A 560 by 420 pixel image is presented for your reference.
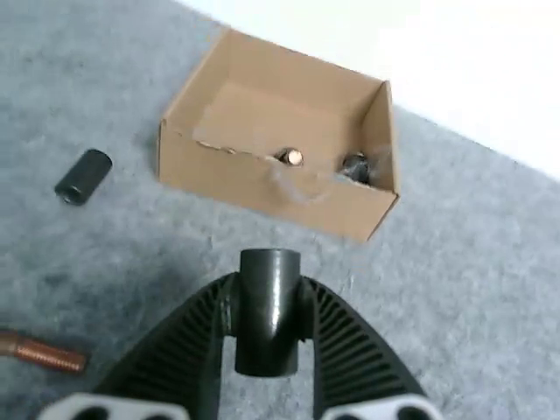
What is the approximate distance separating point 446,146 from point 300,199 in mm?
221

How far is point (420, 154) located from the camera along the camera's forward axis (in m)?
0.379

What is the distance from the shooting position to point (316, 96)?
1.200 ft

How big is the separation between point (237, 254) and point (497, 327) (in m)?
0.175

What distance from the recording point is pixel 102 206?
0.780 ft

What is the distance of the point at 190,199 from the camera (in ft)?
0.852

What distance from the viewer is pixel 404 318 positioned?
0.243 m

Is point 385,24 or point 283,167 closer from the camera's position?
point 283,167

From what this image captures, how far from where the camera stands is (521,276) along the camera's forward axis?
299mm

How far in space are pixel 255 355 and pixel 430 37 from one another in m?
0.377

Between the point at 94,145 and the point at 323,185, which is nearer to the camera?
the point at 323,185

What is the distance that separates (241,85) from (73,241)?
0.695 ft

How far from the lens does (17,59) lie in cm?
30.8

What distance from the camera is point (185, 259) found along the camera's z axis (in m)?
0.228

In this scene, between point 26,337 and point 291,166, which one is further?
point 291,166

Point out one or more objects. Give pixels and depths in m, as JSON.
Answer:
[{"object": "black sleeve", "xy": [267, 324], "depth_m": 0.116}, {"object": "loose bolt", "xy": [38, 353], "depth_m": 0.172}, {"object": "loose sleeve", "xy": [82, 178], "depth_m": 0.230}, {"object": "cardboard box", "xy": [263, 188], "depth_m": 0.250}]

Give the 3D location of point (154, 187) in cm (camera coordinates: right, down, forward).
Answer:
(-8.9, -1.5, 25.8)

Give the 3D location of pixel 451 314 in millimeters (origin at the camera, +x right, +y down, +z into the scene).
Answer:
(104, 67, 255)
